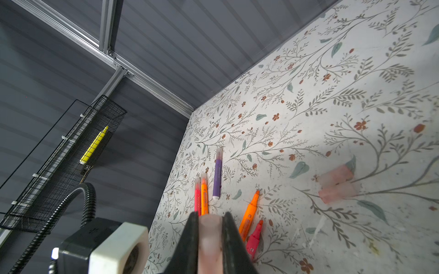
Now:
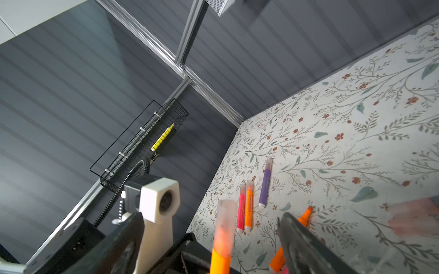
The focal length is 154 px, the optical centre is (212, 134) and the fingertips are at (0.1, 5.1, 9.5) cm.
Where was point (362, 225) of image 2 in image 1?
[299, 200]
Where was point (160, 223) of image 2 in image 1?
out of view
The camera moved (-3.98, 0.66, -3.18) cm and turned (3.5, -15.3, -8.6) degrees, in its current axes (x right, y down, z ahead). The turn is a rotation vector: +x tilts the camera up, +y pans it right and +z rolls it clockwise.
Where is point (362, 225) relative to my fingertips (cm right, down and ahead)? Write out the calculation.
Match in image 1: (299, 200)
Lens distortion: small
Without the rotation = (299, 200) rotated by (-3.5, 15.3, 8.6) degrees = (353, 247)
Shift in y = 247 - 225 = 22 px
Pixels from centre = 247 - 134 = 113 px
Depth = (focal length * move down - pixels from centre * move ahead) / shift = (154 * 0.66 - 113 * (-3.18)) / 22 = (101.64 - (-359.34)) / 22 = 460.98 / 22 = 21.0 cm
Right of the camera ~ 20.5 cm
Down from the camera ~ 11.7 cm
From the fingertips = (right, down, depth) - fingertips = (20.5, 11.7, 21.0) - (0.1, 5.1, 9.5) = (20.4, 6.6, 11.5) cm
Would the fingertips close on that exact spot? no
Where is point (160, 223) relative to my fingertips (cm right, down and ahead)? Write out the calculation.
Match in image 1: out of view, so can't triangulate
Estimated depth ~ 14.9 cm
Right of the camera ~ -5.0 cm
Down from the camera ~ 8.1 cm
From the fingertips = (right, down, depth) - fingertips = (-5.0, 8.1, 14.9) - (0.1, 5.1, 9.5) = (-5.1, 3.0, 5.4) cm
Would the fingertips close on that exact spot? no
